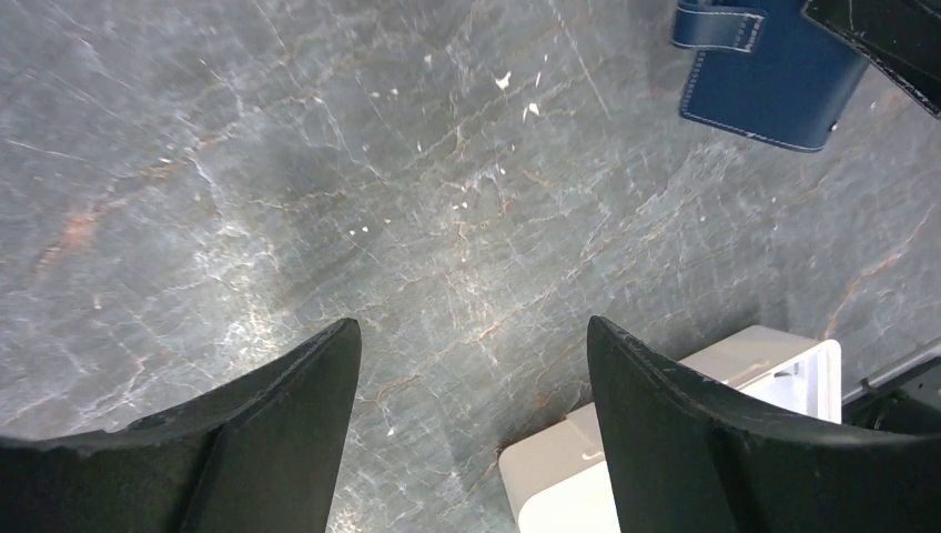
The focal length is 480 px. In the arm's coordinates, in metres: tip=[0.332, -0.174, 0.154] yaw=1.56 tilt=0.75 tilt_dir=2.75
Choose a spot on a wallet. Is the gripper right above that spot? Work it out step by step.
Wallet: at (776, 72)
Going straight down, the gripper lands at: (394, 255)
Error right in the image ~ 0.179 m
Error up in the image ~ 0.096 m
Image right, in the arm's axes = (cos(yaw), sin(yaw)) = (cos(1.56), sin(1.56)) = (0.011, 1.000)
Image up, in the arm's axes = (-sin(yaw), cos(yaw)) = (-1.000, 0.011)
Move = error right * image right + error up * image up = 0.179 * (0.011, 1.000) + 0.096 * (-1.000, 0.011) = (-0.094, 0.180) m
Goal = tip + move = (0.332, -0.174) + (-0.094, 0.180) = (0.238, 0.006) m
Distance to move = sqrt((-0.094)**2 + 0.180**2) = 0.203 m
Lined up (within 0.02 m)? 0.203 >= 0.02, so no
